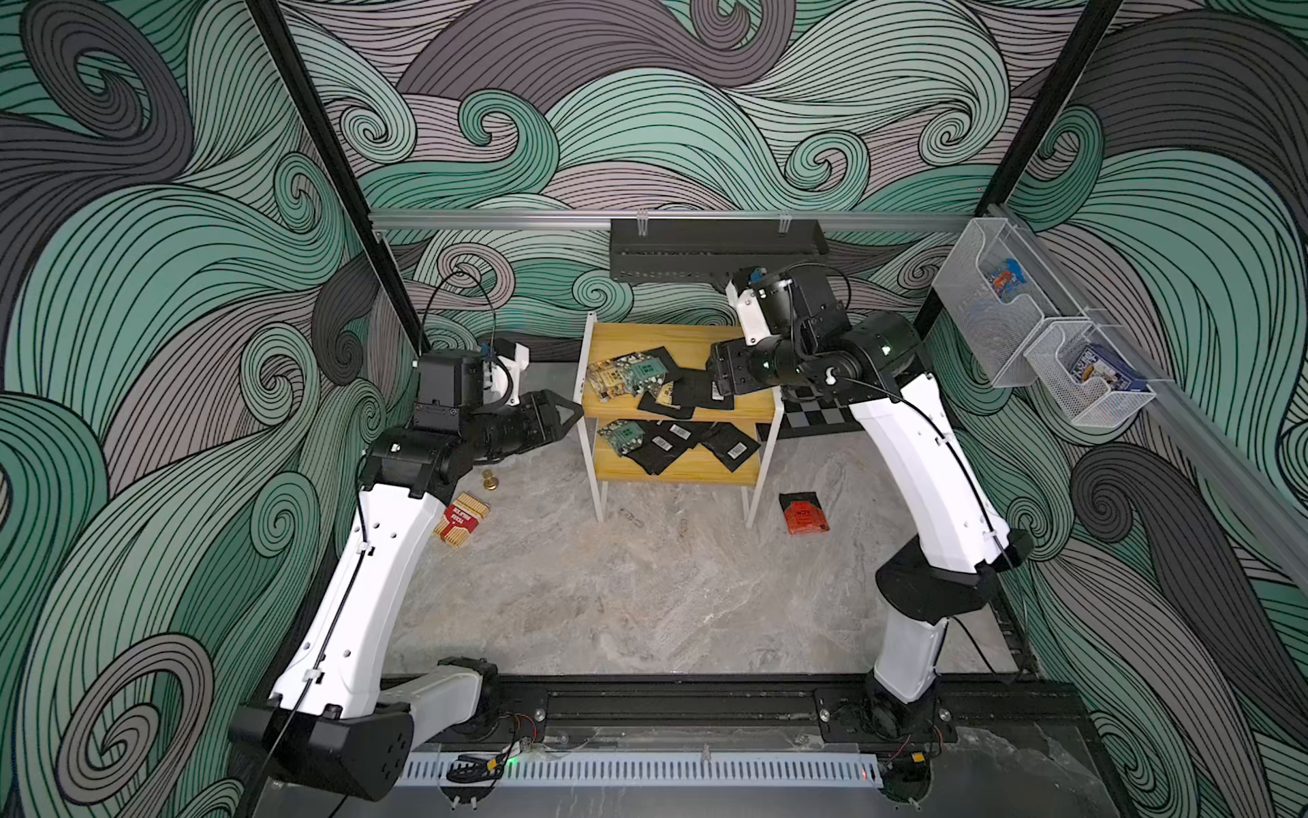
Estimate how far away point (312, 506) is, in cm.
83.8
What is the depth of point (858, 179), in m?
0.931
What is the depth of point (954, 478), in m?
0.439
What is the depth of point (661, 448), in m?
0.874
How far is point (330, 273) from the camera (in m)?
0.892
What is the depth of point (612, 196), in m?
0.965
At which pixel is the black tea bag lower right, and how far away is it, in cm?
(732, 446), 87.5 cm
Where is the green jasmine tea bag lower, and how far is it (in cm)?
(625, 435), 88.6 cm
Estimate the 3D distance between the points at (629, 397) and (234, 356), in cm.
54.6
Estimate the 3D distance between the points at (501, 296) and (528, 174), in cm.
30.3
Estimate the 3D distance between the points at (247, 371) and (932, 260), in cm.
126.6
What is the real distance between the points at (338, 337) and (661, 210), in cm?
65.5
